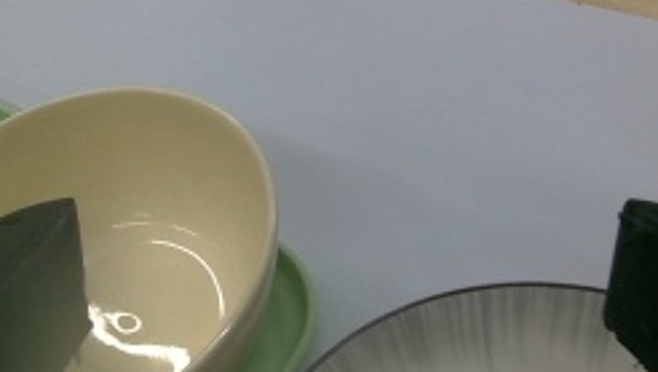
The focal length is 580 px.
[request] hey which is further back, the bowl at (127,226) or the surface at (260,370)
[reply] The bowl at (127,226), it's more distant.
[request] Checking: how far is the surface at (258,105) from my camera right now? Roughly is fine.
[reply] Looks like 11 inches.
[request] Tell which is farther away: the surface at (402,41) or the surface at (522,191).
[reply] The surface at (402,41) is further.
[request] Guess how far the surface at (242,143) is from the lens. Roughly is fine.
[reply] Estimated at 7 inches.
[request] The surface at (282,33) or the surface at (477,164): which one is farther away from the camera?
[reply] The surface at (282,33) sits farther back.
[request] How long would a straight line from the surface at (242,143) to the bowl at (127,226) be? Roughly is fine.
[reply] Roughly 3 inches.
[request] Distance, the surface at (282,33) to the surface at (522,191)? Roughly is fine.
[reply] I get 6 inches.
